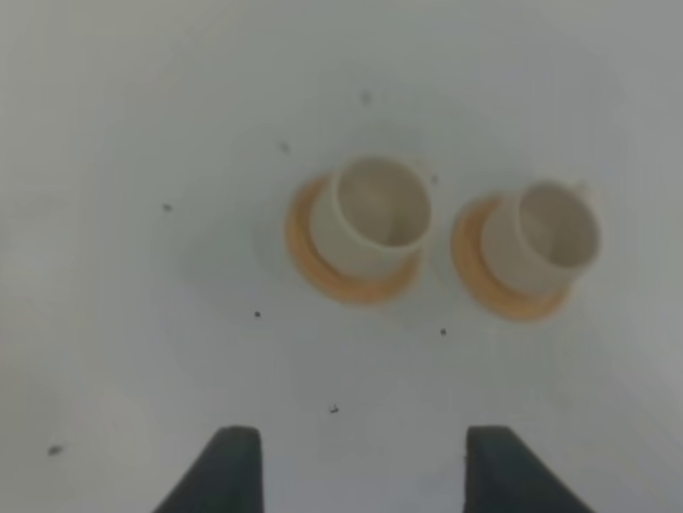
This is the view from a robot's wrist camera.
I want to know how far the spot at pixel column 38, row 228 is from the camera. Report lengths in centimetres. roughly 37.0 centimetres
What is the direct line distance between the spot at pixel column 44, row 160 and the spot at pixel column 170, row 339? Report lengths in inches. roughly 3.9 inches
